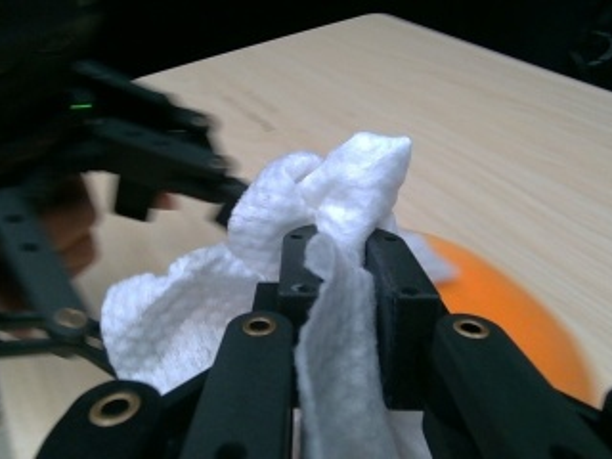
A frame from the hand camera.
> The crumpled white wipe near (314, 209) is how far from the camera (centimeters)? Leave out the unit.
10.9
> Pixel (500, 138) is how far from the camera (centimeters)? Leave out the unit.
38.9
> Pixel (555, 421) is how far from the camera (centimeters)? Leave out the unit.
5.0
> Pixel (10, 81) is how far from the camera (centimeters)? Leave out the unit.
12.3
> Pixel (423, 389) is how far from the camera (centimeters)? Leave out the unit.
7.5
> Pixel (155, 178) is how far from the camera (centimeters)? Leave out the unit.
15.4
